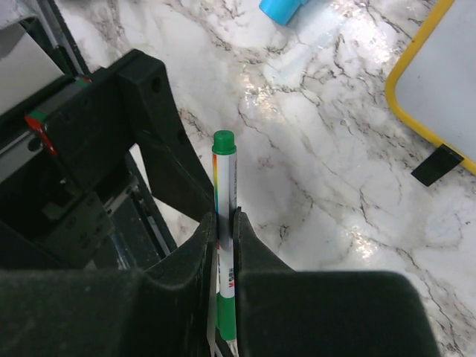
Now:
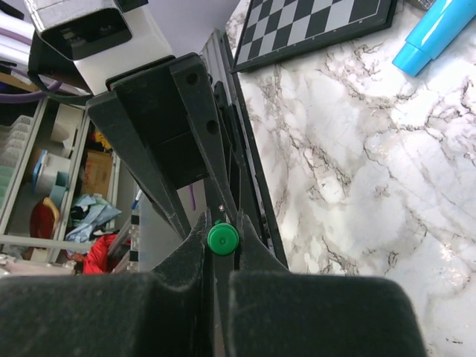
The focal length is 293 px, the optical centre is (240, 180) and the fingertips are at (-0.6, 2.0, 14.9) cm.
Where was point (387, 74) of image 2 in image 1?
[253, 18]
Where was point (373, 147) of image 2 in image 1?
[249, 111]
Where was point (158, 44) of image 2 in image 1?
out of view
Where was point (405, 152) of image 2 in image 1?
[284, 117]
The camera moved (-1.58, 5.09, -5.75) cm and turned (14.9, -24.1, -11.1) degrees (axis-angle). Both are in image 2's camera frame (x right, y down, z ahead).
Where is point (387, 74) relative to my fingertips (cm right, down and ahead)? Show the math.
Same point in image 1: (253, 18)
Lens distortion: small
Without the rotation = (253, 18) rotated by (-14.9, 24.1, 11.1) degrees = (404, 111)
Disparity in y = 111 - 74 = 37 px
Pixels from centre = 111 - 180 = -69 px
Depth = (focal length × move down - pixels from centre × move ahead) / disparity = (293 × 5.09 - (-69) × (-5.75)) / 37 = (1491.37 - 396.75) / 37 = 1094.62 / 37 = 29.6 cm
Right of the camera ≈ 15.1 cm
Down from the camera ≈ -10.8 cm
Offset = (right, down, depth) - fingertips = (15.1, -10.8, 29.6) - (-0.6, 2.0, 14.9) = (15.7, -12.8, 14.7) cm
Would the fingertips close on that exact spot? no
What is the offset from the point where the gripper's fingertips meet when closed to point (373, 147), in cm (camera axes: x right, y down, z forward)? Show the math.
Same point in image 1: (249, 111)
Lens distortion: small
Without the rotation = (249, 111) rotated by (-14.9, 24.1, 11.1) degrees = (387, 202)
Disparity in y = 202 - 147 = 55 px
Pixels from centre = 202 - 180 = 22 px
Depth = (focal length × move down - pixels from centre × move ahead) / disparity = (293 × 5.09 - 22 × (-5.75)) / 55 = (1491.37 - (-126.5)) / 55 = 1617.87 / 55 = 29.4 cm
Right of the camera ≈ 13.6 cm
Down from the camera ≈ -3.3 cm
Offset = (right, down, depth) - fingertips = (13.6, -3.3, 29.4) - (-0.6, 2.0, 14.9) = (14.2, -5.3, 14.5) cm
Would the fingertips close on that exact spot? no
